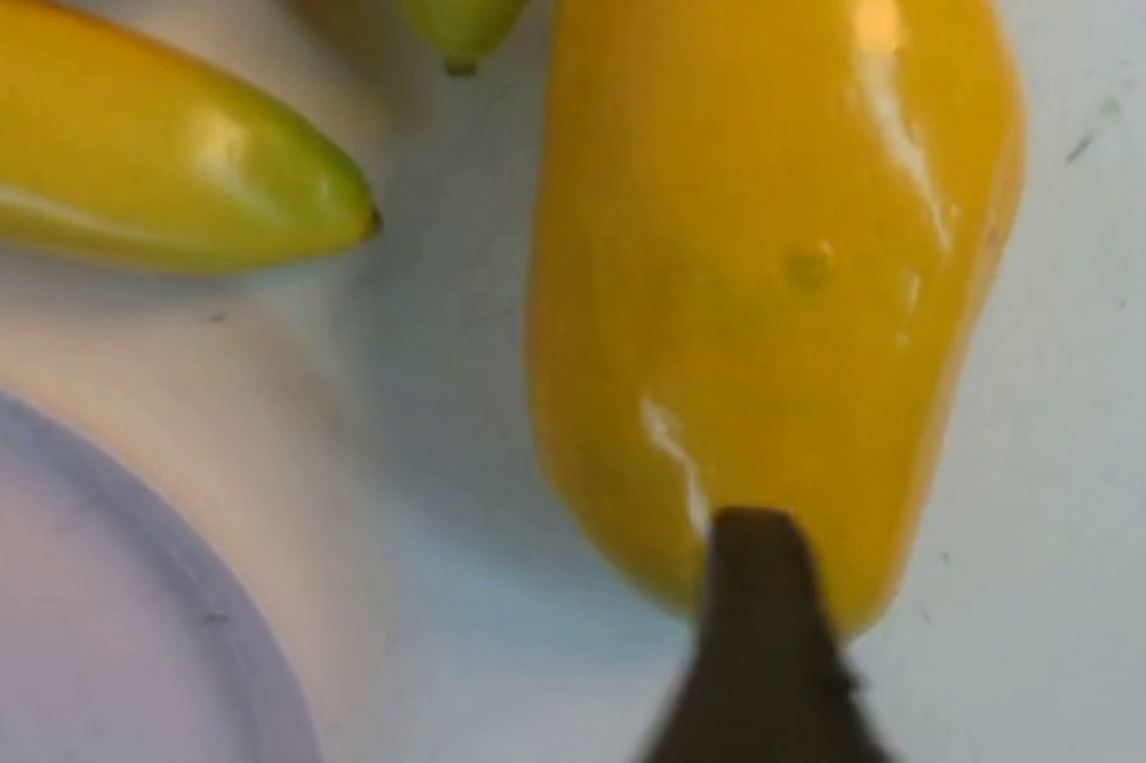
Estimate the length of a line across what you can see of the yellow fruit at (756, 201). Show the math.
True size ≈ 5.8 cm
Edges: (543, 179), (1009, 228)
Size in the image = √((1009 - 543)² + (228 - 179)²) = 469 px
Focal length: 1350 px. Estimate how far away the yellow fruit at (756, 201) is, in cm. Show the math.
Depth = focal length × true size / size in the image = 1350 × 5.8 / 469 = 16.7 cm
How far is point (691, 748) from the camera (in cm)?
7.5
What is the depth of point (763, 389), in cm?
15.7
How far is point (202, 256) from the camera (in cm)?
19.0
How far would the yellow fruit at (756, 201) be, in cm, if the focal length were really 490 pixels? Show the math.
Depth = focal length × true size / size in the image = 490 × 5.8 / 469 = 6.1 cm
